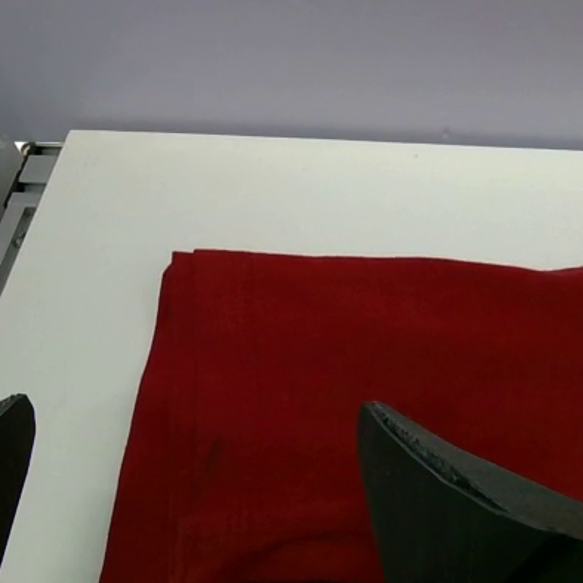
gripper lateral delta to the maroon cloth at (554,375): right by 135 mm
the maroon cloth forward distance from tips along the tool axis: 51 mm
